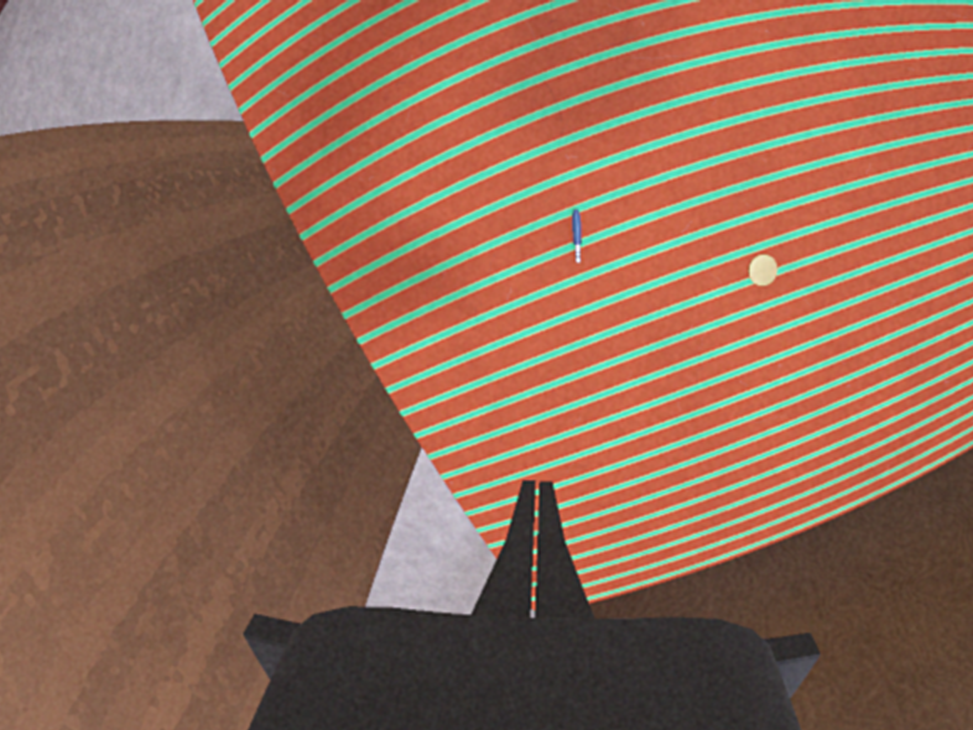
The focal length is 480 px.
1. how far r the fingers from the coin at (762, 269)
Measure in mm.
~314 mm.
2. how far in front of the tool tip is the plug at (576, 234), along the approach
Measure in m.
~0.252 m.
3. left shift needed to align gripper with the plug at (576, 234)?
Nope.
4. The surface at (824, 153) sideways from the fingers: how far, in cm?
22.4 cm right.
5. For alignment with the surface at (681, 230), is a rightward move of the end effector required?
Yep.
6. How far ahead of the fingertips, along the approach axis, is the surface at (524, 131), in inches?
~10.0 in.
